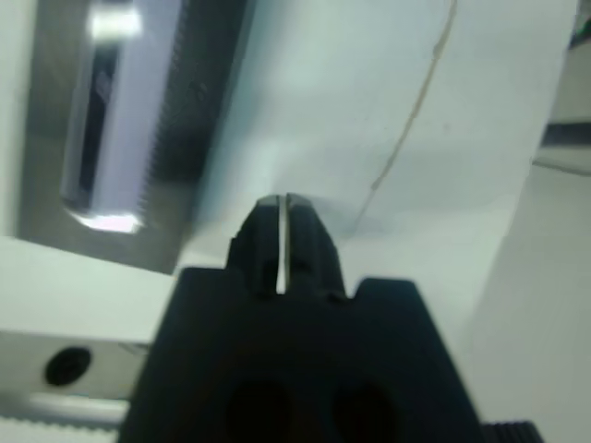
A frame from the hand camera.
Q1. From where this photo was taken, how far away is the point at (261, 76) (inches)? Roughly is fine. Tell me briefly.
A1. Around 4 inches.

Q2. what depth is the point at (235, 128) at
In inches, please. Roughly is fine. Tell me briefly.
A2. Approximately 4 inches.

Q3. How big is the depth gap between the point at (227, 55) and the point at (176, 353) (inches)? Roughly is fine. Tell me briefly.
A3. Close to 2 inches.

